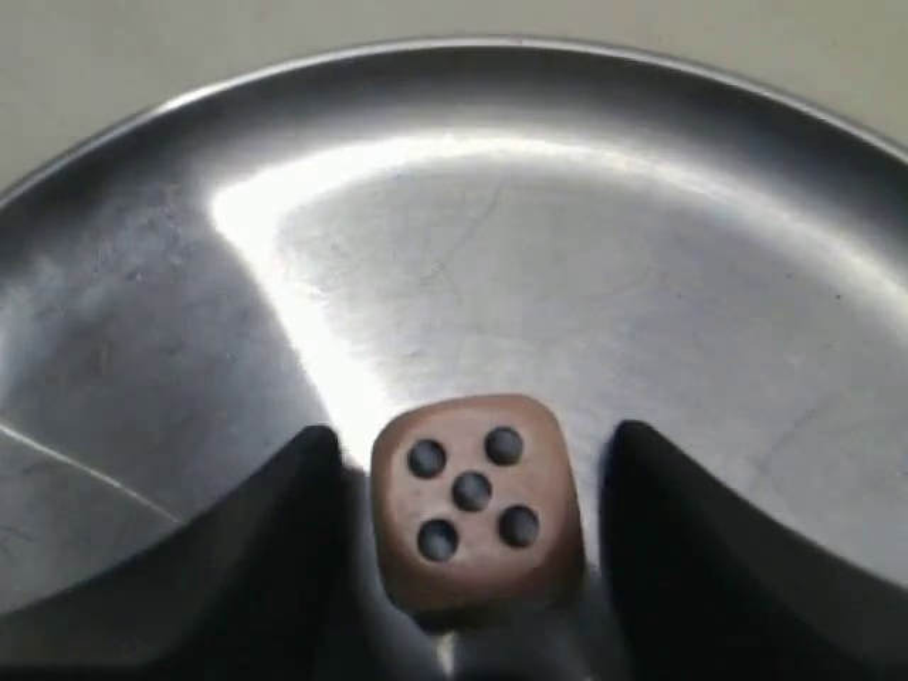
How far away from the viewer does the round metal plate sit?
5.7 in
